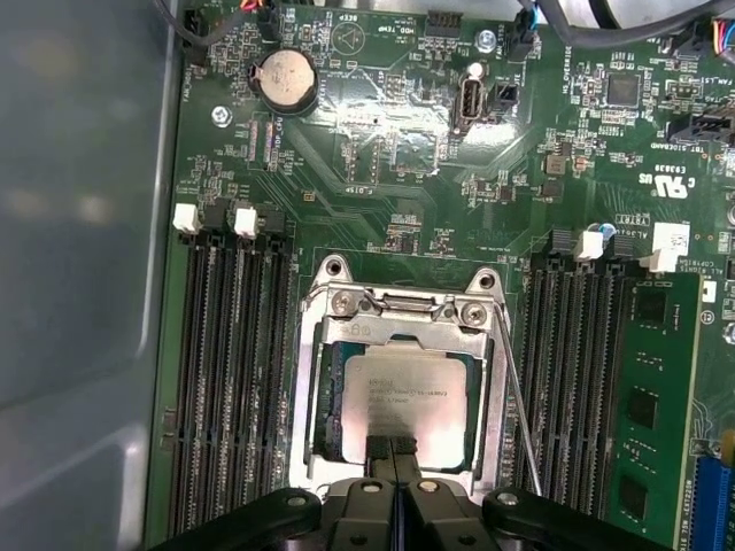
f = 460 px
The cpu cover at 330,395 — depth, in meters? Answer: 0.164 m
Depth of the point at 695,348 from the viewer, in meters? Answer: 0.133 m
The point at 142,254 is how far from the camera, in meters? Answer: 0.157 m
Estimate depth: the point at 100,436. Measure in meters. Answer: 0.141 m
